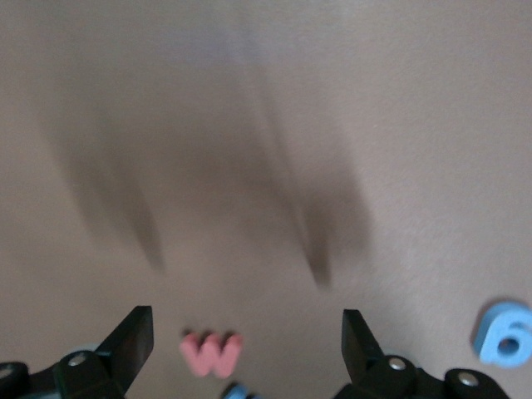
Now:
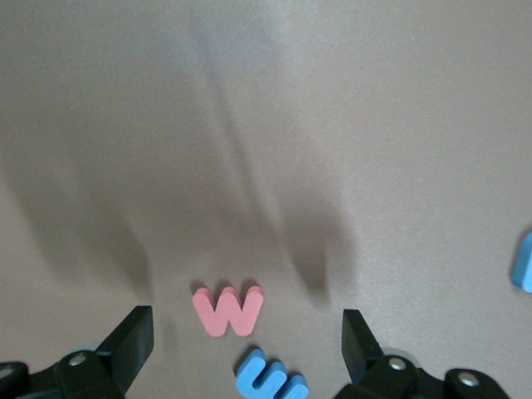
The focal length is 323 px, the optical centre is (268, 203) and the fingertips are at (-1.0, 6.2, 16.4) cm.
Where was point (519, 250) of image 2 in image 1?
[480, 322]
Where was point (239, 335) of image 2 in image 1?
[220, 378]
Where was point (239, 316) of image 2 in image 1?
[219, 362]
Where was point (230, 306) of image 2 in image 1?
[212, 354]
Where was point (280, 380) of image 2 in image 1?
out of view
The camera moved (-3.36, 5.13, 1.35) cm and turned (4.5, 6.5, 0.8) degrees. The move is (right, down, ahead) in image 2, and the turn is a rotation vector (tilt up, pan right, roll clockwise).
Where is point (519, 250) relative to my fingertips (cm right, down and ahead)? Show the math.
Same point in image 1: (480, 322)
Lens distortion: small
With the camera's turn undone = (480, 322) rotated by (-4.5, -6.5, -0.8) degrees = (438, 340)
Disparity in y = 340 - 250 = 90 px
Pixels from centre = 340 - 203 = 137 px
Depth = (focal length * move down - pixels from centre * move ahead) / disparity = (323 * 5.13 - 137 * 1.35) / 90 = (1656.99 - 184.95) / 90 = 1472.04 / 90 = 16.4 cm
Right of the camera ≈ 12.9 cm
Down from the camera ≈ 2.4 cm
From the fingertips = (right, down, depth) - fingertips = (12.9, 2.4, 16.4) - (-1.0, 6.2, 16.4) = (13.9, -3.8, 0.0) cm
If I closed now, would that point be between the fingertips? no
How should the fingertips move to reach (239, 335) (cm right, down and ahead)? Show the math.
Same point in image 1: (220, 378)
Lens distortion: small
With the camera's turn undone = (220, 378) rotated by (-4.5, -6.5, -0.8) degrees = (181, 418)
Disparity in y = 418 - 335 = 83 px
Pixels from centre = 418 - 203 = 215 px
Depth = (focal length * move down - pixels from centre * move ahead) / disparity = (323 * 5.13 - 215 * 1.35) / 83 = (1656.99 - 290.25) / 83 = 1366.74 / 83 = 16.5 cm
Right of the camera = (x - centre x) * depth / focal length = (239 - 268) * 16.5 / 323 = -1.5 cm
Down from the camera = (y - centre y) * depth / focal length = (335 - 203) * 16.5 / 323 = 6.7 cm
From the fingertips = (right, down, depth) - fingertips = (-1.5, 6.7, 16.5) - (-1.0, 6.2, 16.4) = (-0.5, 0.5, 0.1) cm
If I closed now, would that point be between the fingertips? yes
